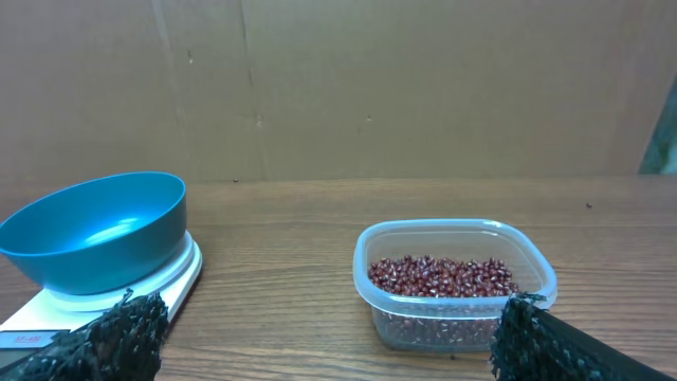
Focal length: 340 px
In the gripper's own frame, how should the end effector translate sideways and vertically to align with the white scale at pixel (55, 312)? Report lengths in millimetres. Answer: left by 273; down by 175
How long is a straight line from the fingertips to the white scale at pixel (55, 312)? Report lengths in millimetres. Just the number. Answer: 369
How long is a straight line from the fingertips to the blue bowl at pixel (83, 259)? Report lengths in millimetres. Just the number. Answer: 290
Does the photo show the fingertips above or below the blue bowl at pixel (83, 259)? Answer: below
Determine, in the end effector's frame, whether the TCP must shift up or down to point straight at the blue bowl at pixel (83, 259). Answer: down
